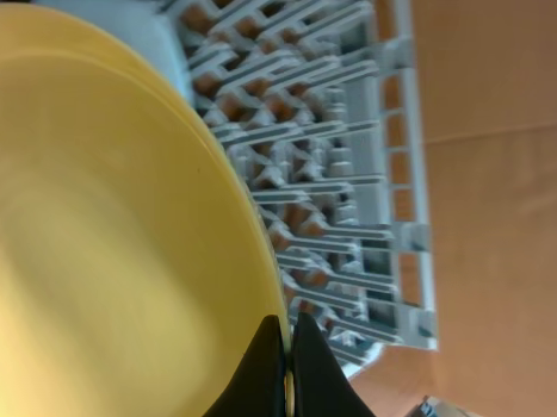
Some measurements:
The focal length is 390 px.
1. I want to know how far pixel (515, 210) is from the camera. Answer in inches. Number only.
18.6
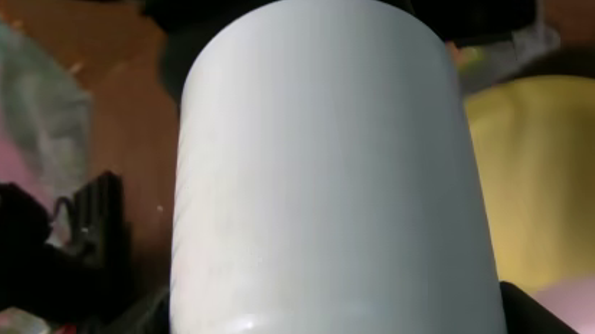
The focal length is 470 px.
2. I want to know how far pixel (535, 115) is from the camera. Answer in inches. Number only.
14.3
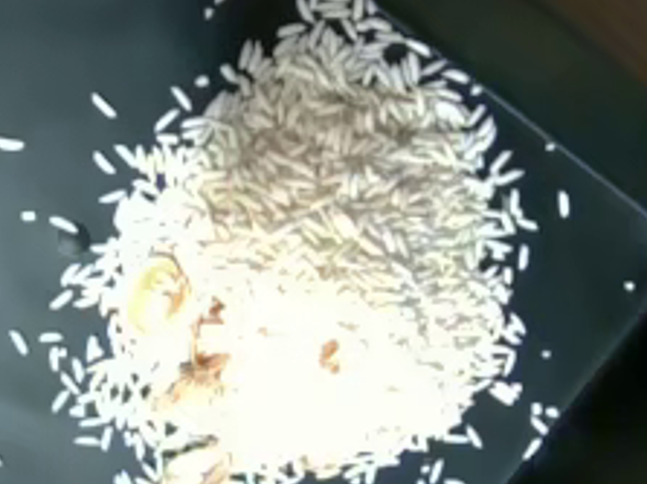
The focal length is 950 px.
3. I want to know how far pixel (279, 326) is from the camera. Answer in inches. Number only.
8.5
